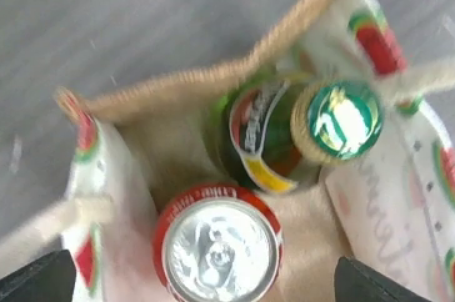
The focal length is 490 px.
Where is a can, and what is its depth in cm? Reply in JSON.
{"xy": [216, 235], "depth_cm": 22.6}
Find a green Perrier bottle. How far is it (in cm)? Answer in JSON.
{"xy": [258, 137], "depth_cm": 21.0}
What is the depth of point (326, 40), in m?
0.230
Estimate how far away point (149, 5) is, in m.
0.326
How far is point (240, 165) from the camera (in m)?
0.235
